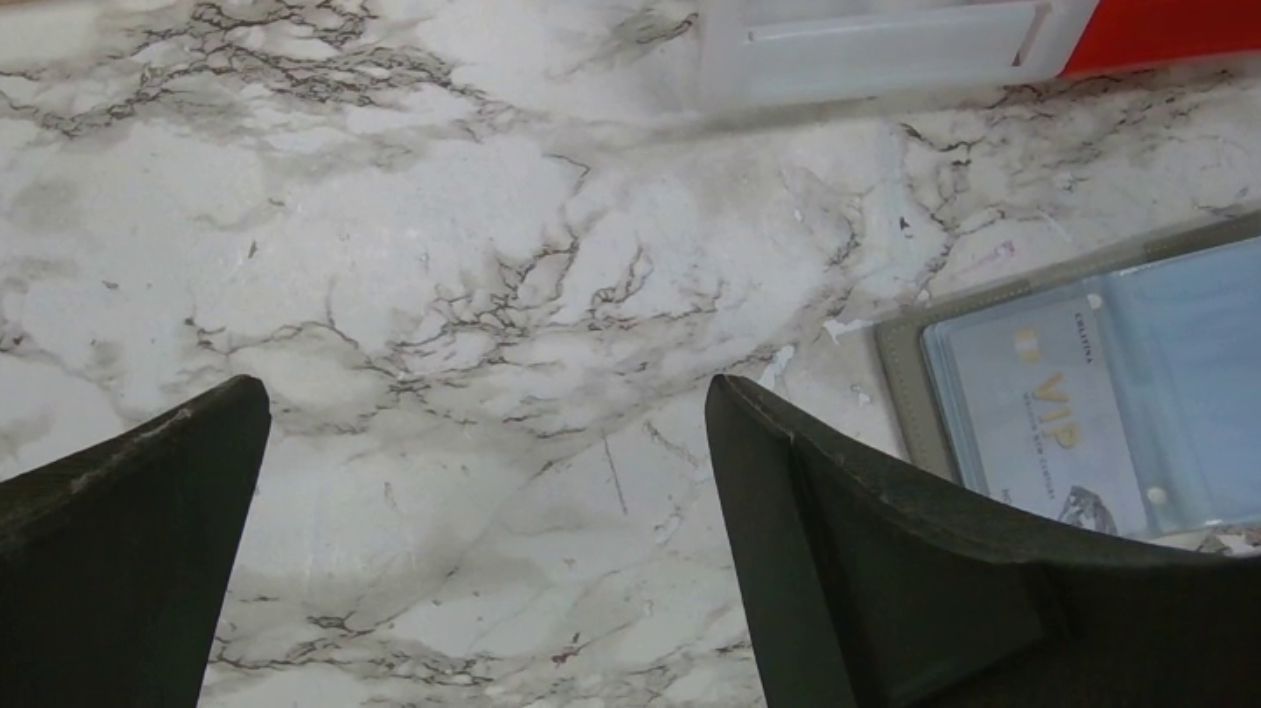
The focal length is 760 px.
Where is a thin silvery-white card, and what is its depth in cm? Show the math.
Location: (1027, 350)
Edge pixels: (975, 441), (1117, 411)
Size in pixels = sqrt((1117 - 975)^2 + (441 - 411)^2) = 145 px
Physical size ≈ 5.3 cm
Distance = focal length * physical size / size in pixels = 760 * 5.3 / 145 = 27.8 cm
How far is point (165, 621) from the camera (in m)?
0.105
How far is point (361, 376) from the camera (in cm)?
28.0
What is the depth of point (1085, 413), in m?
0.265
